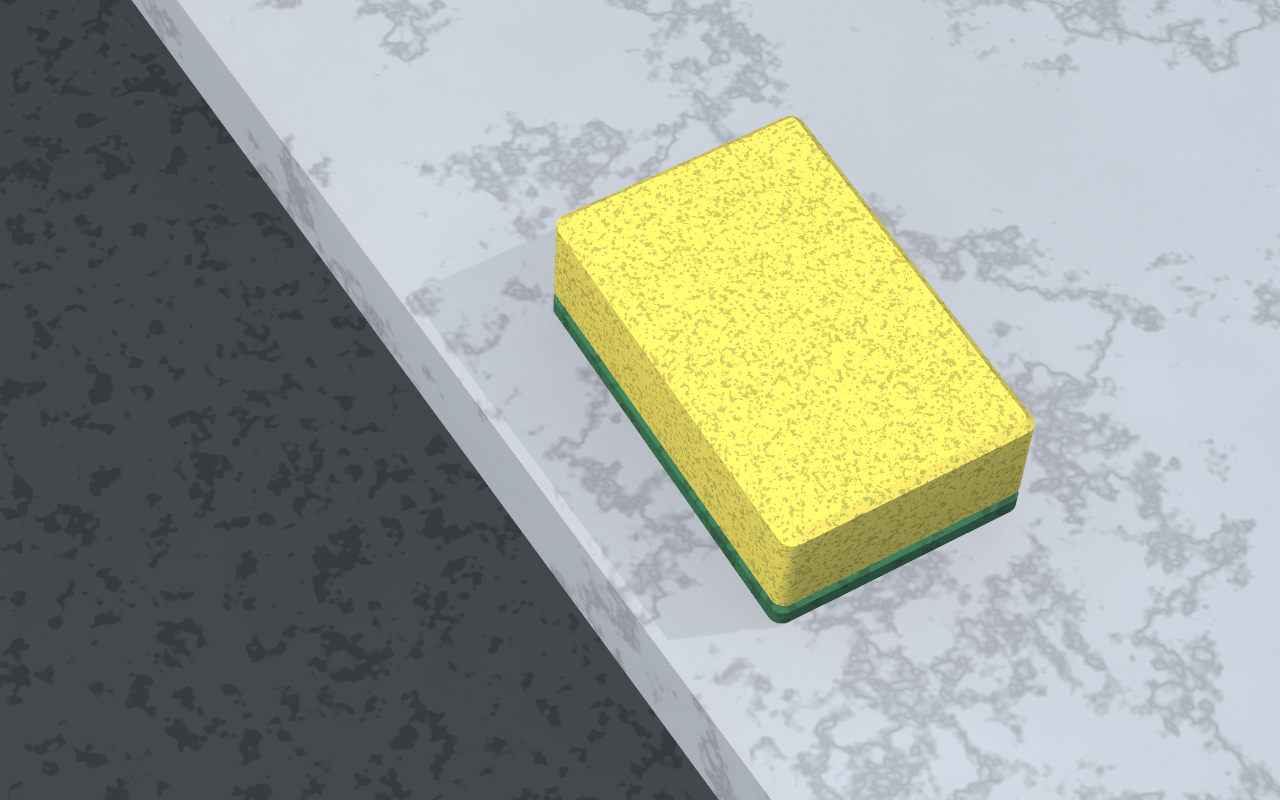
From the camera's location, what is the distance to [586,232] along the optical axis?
742mm

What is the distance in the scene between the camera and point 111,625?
1650mm

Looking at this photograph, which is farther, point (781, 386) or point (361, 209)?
point (361, 209)

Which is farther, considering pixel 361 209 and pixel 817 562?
pixel 361 209

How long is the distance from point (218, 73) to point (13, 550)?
890 millimetres

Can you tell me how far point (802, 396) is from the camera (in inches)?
28.36

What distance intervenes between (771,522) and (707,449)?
0.02 m

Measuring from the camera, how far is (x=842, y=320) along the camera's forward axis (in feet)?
2.40

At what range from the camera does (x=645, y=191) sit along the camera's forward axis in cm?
74.9

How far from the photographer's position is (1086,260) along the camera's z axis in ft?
2.57

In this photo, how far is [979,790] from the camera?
0.71m

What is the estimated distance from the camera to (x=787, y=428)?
0.72m

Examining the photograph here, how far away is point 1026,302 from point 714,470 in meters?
0.10

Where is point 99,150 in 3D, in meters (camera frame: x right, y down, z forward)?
(-0.276, -0.128, 1.808)

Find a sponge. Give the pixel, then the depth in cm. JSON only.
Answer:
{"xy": [789, 367], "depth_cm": 72.4}

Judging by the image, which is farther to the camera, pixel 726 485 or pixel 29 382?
pixel 29 382

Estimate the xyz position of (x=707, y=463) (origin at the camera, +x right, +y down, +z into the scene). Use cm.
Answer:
(1.4, 1.3, 72.2)
